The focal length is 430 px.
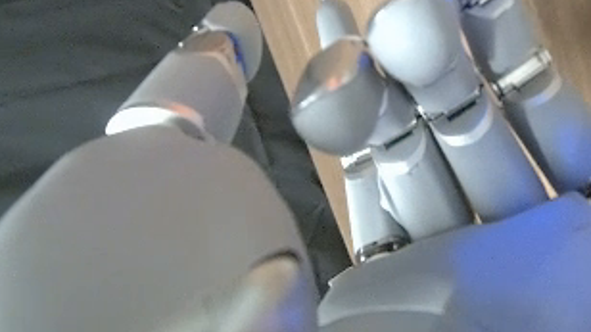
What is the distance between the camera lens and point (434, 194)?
0.305ft

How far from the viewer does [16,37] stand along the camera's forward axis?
0.591 metres

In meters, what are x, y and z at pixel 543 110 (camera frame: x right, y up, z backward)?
(0.054, 0.011, -0.083)

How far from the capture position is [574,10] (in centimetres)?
14.4

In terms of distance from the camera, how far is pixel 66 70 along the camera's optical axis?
0.606 m

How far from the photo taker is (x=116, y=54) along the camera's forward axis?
0.615 m

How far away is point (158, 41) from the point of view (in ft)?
2.040

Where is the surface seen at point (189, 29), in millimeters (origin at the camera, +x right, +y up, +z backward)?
(-142, 177, -627)

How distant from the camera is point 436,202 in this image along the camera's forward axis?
93mm

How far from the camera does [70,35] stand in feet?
1.974

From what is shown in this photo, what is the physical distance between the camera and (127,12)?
2.000 feet
